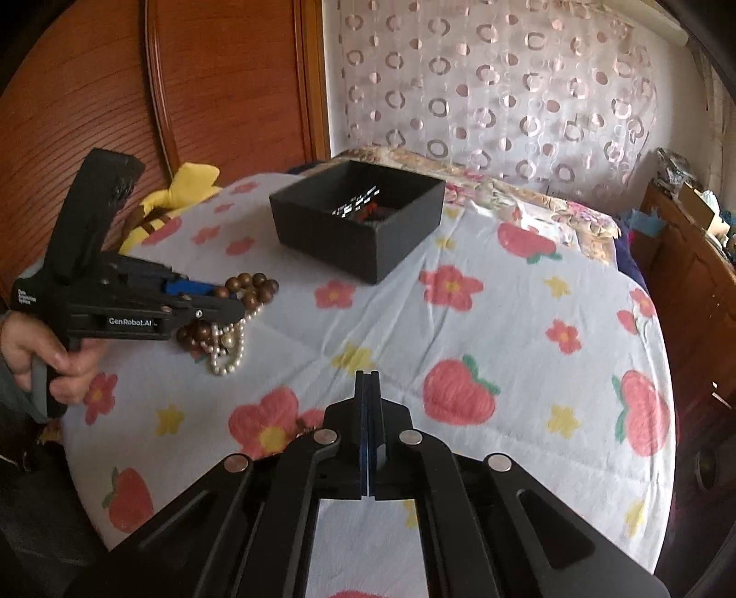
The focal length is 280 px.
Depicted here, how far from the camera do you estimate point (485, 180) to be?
112.3cm

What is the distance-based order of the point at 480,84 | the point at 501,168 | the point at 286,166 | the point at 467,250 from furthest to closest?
the point at 501,168 > the point at 480,84 > the point at 286,166 > the point at 467,250

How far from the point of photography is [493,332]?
0.20 meters

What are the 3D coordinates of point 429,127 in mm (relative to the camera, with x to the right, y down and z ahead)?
(449, -1298, 1683)

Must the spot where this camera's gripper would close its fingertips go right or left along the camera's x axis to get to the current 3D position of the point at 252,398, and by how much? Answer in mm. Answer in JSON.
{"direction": "left", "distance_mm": 75}

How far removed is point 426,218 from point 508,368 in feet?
0.53

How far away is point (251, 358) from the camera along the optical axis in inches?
7.49

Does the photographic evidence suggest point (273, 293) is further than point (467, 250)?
No

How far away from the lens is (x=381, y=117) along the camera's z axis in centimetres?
178.0

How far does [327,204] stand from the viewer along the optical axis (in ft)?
1.03

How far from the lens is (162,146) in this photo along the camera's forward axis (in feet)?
1.96

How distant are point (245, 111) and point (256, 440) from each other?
1135mm

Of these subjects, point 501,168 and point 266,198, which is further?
point 501,168

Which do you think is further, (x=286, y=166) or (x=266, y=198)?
(x=286, y=166)

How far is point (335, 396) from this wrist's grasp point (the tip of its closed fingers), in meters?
0.05

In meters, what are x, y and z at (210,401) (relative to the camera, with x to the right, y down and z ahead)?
(-0.106, 0.062, 0.165)

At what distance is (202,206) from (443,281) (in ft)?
1.32

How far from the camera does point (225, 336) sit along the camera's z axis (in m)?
0.19

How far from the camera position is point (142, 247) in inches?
12.71

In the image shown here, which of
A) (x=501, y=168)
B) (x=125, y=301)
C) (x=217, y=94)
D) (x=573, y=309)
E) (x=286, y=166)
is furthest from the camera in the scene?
(x=501, y=168)

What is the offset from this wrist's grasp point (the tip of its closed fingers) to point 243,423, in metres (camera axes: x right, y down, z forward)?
(-0.078, 0.035, 0.026)

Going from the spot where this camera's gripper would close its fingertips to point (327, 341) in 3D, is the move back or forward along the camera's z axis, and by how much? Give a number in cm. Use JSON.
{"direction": "forward", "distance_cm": 7.0}

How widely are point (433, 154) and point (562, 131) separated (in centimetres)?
98.2

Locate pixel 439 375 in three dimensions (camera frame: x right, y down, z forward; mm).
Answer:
(48, 42, 177)

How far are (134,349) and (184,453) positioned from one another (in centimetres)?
12.6

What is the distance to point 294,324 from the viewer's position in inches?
8.31
